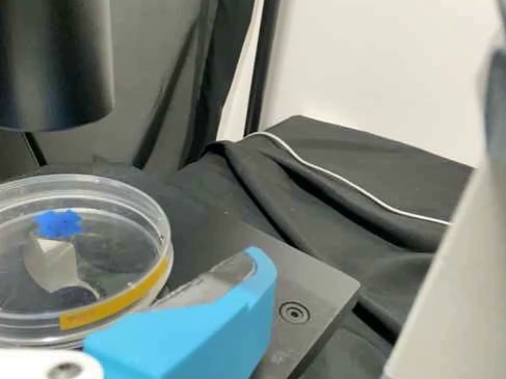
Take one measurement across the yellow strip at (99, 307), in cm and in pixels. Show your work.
Actual size ≈ 4.6 cm
Endpoints: (61, 329), (164, 272)
Apparent size = √((164 - 61)² + (329 - 272)²) = 118 px
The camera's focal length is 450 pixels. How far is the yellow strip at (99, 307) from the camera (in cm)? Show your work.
Distance = focal length × actual size / apparent size = 450 × 4.6 / 118 = 17.5 cm
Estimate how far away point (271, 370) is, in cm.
16.6
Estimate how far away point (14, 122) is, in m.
0.13
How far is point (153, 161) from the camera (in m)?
1.01
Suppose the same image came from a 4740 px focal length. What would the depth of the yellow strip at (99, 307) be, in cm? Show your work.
Distance = focal length × actual size / apparent size = 4740 × 4.6 / 118 = 184.8 cm
